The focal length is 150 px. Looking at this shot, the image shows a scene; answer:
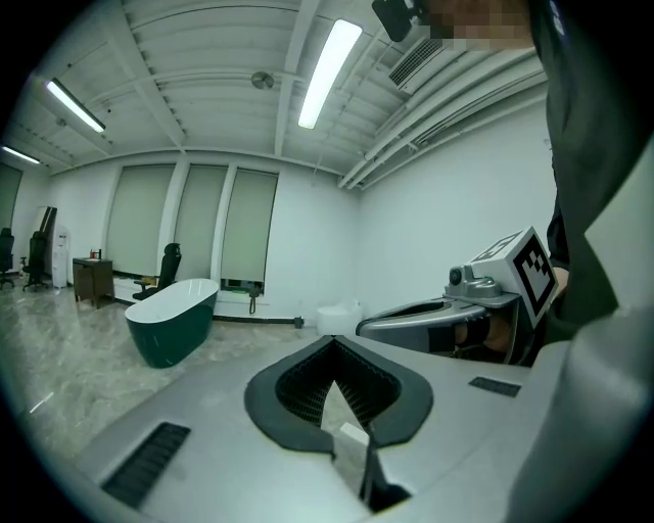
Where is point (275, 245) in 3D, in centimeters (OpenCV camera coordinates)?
(-85.6, -25.3, 237.1)

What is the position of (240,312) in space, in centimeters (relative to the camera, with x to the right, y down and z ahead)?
(-141.0, 80.9, 219.7)

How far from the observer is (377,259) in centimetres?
220.9

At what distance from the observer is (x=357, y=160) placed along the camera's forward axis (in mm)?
2328

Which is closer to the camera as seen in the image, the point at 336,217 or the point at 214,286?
the point at 214,286

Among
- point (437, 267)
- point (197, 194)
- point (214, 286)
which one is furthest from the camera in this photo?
point (197, 194)

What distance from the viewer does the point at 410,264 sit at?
1646 mm

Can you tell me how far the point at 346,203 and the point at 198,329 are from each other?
2912 mm

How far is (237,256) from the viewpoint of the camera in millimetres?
2319

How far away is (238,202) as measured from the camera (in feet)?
7.50

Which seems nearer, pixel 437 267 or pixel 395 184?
pixel 437 267

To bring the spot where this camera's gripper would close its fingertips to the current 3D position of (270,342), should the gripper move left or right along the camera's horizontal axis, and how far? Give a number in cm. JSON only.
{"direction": "left", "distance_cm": 76.6}

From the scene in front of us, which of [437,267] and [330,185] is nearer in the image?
[437,267]

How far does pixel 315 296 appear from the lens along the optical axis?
2600 millimetres

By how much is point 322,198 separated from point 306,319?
2118mm

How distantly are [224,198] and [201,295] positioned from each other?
1532mm

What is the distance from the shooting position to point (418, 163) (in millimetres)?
1545

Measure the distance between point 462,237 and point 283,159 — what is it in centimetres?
264.7

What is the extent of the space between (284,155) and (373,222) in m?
1.81

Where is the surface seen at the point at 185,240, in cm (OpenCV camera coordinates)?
(-237.5, -34.7, 199.4)

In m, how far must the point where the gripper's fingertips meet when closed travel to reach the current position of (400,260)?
1.90

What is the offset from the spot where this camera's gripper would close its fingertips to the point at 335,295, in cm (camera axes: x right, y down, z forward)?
(10.9, 56.3, 261.3)

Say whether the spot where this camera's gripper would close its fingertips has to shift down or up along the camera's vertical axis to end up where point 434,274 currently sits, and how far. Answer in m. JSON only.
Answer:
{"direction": "down", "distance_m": 0.073}

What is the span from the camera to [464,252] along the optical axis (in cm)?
108.0

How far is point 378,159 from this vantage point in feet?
5.86

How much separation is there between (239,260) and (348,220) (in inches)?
79.99

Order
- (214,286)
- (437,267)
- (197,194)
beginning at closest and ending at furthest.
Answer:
(437,267), (214,286), (197,194)
